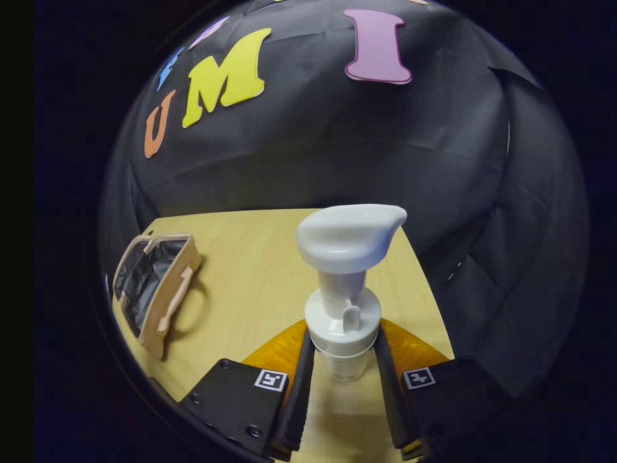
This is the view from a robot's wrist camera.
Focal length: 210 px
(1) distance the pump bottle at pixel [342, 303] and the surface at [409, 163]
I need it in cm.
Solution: roughly 57.3 cm
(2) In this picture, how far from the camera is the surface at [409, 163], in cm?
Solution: roughly 52.5 cm
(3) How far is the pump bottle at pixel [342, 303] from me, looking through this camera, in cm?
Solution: roughly 9.1 cm
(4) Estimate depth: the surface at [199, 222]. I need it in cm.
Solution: roughly 62.6 cm
